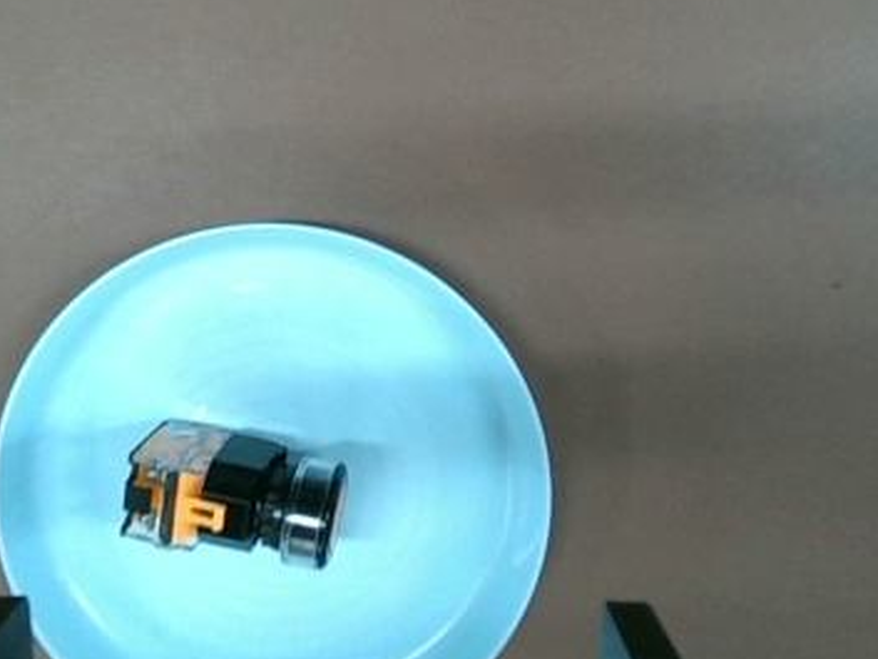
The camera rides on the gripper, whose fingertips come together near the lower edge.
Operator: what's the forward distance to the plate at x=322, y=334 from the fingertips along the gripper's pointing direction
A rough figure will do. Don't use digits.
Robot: Sixteen centimetres
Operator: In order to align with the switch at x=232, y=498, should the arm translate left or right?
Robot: Left
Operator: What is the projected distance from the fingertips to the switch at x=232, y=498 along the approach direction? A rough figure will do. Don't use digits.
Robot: Thirteen centimetres
